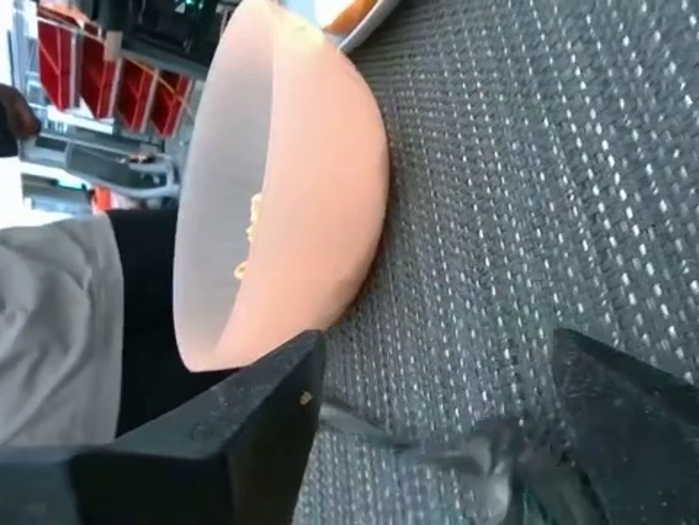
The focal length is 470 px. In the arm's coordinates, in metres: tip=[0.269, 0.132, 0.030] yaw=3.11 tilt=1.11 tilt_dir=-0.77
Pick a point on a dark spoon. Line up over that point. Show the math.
Dark spoon: at (444, 452)
Going straight down, the gripper lands at: (559, 355)
Error right in the picture: about -0.050 m
Error up in the picture: about -0.029 m
Picture right, in the arm's axes = (cos(yaw), sin(yaw)) = (cos(3.11), sin(3.11)) = (-1.000, 0.032)
Picture up, in the arm's axes = (-sin(yaw), cos(yaw)) = (-0.032, -1.000)
Move = error right * picture right + error up * picture up = -0.050 * (-1.000, 0.032) + (-0.029) * (-0.032, -1.000) = (0.051, 0.027) m
New position = tip + move = (0.269, 0.132) + (0.051, 0.027) = (0.320, 0.159) m
Distance to move = sqrt(0.051^2 + 0.027^2) = 0.058 m
Lined up before the move (within 0.02 m)? 0.058 >= 0.02, so no
